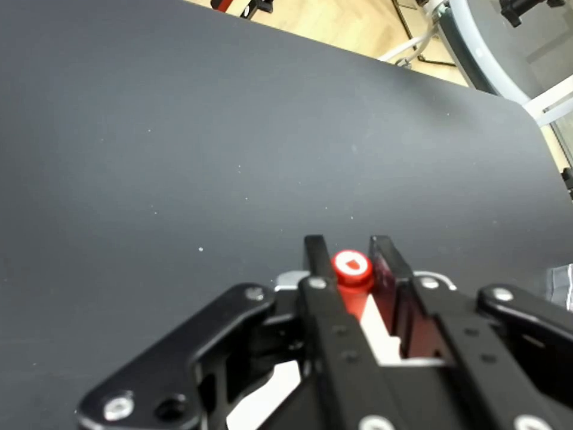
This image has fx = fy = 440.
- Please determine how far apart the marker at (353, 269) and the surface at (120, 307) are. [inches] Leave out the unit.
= 5.5
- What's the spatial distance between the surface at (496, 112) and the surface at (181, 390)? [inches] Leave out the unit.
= 25.1
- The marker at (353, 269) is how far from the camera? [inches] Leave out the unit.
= 6.4
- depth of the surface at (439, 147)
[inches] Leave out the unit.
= 19.4
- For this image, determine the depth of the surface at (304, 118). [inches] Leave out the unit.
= 15.0
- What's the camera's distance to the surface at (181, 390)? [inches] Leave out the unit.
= 3.4
